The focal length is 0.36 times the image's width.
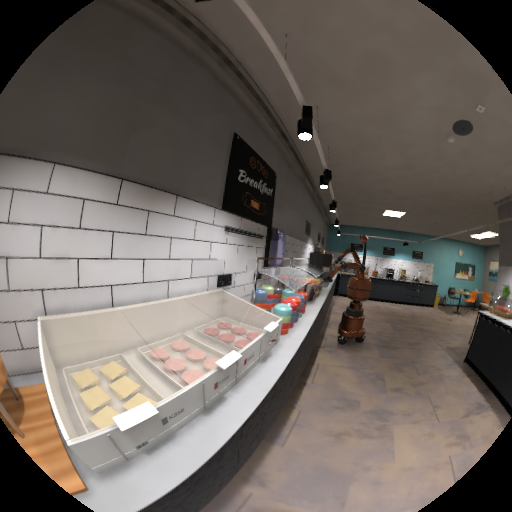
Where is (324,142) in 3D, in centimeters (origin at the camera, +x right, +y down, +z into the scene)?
(79.7, -132.1, 173.4)

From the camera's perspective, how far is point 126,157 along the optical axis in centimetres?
53.8

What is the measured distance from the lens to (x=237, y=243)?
134.6 cm

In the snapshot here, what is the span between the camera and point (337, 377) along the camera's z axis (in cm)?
164.6

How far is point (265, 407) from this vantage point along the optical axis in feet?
2.155

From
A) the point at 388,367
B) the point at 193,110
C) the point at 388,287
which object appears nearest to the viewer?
the point at 193,110

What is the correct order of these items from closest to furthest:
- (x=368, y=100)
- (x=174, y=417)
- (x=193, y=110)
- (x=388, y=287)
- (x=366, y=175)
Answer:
(x=174, y=417)
(x=193, y=110)
(x=368, y=100)
(x=366, y=175)
(x=388, y=287)

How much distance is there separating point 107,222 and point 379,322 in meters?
4.771

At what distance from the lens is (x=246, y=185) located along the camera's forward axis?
1.348 metres

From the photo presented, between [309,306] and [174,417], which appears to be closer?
[174,417]

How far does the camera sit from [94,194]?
1.487 ft

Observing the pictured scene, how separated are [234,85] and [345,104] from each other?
0.935 metres

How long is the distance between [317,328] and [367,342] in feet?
4.241

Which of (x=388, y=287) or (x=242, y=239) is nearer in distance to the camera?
(x=242, y=239)

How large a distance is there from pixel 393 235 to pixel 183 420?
766.3cm

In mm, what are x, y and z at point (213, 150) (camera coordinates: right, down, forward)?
(-265, -658, 986)

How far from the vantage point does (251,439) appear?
57.1 centimetres

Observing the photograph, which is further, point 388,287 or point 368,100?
point 388,287

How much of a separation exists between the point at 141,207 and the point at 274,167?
1535 millimetres

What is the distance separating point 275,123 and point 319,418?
2.881 m

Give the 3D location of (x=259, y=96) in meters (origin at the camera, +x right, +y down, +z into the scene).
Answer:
(0.031, -1.420, 1.186)

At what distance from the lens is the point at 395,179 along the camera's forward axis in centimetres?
208.0

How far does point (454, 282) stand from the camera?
13.490 ft
